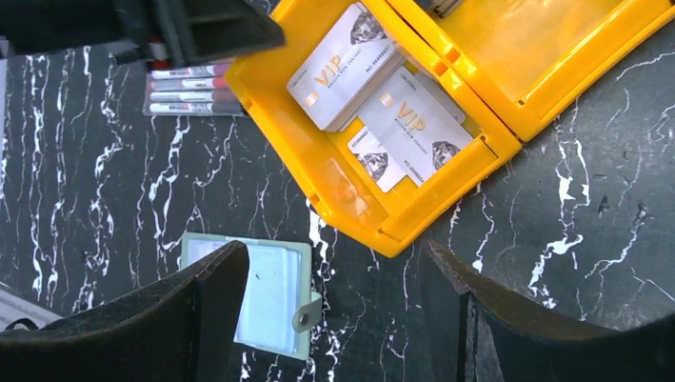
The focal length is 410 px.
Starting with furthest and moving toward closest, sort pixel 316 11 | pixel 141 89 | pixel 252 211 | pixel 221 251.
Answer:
1. pixel 141 89
2. pixel 252 211
3. pixel 316 11
4. pixel 221 251

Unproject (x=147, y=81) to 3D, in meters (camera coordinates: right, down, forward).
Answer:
(-0.208, -0.120, 0.460)

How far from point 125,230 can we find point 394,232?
0.358 m

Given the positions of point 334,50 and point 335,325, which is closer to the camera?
point 334,50

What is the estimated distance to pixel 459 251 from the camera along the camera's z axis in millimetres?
304

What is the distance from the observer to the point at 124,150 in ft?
1.636

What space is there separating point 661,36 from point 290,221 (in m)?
0.301

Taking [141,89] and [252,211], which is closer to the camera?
[252,211]

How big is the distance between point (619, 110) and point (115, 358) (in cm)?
29.6

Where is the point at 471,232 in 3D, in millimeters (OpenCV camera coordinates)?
(99, 31, 299)

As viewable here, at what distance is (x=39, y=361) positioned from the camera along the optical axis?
49 millimetres

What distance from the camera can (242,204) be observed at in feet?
1.338

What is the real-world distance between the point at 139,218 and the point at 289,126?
0.274m

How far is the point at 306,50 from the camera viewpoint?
0.331 metres

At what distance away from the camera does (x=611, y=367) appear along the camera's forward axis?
44 mm

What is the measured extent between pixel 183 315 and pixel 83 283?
0.546 metres

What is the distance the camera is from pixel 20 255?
2.031 feet

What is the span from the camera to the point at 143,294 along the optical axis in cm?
9.3

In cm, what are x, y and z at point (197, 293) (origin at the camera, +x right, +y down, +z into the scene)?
(-3.4, 2.5, 10.0)

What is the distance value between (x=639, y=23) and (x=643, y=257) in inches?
5.48

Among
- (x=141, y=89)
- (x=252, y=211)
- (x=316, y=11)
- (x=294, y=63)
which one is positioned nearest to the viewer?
(x=316, y=11)

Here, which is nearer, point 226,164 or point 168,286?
point 168,286

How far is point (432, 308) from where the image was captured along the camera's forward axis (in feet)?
0.395
